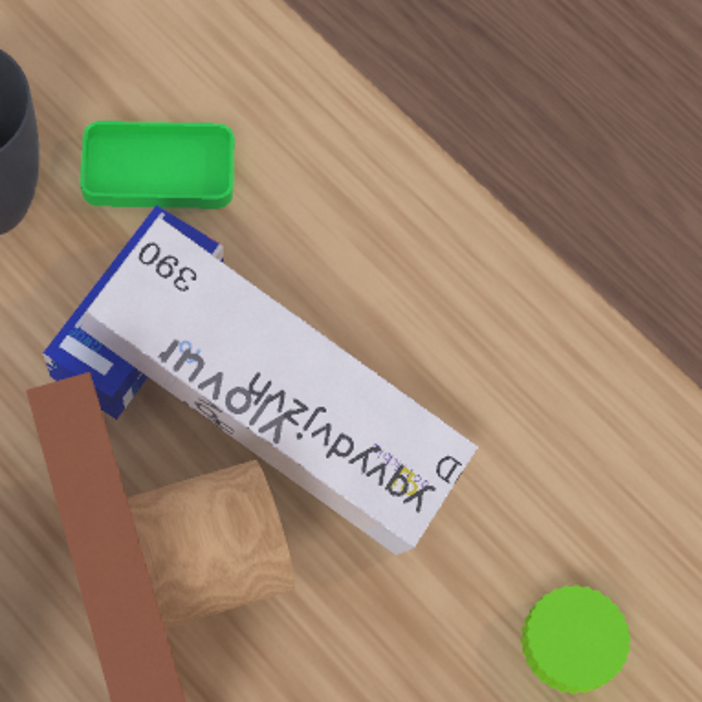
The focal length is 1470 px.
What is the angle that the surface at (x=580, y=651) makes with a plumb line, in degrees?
About 90 degrees.
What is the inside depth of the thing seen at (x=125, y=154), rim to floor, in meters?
About 0.008 metres.
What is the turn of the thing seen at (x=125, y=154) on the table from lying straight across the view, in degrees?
About 0 degrees.
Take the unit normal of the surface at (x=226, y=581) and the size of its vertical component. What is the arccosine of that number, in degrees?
About 50 degrees.
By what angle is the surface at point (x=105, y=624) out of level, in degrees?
About 0 degrees.
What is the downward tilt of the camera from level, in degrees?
About 68 degrees.
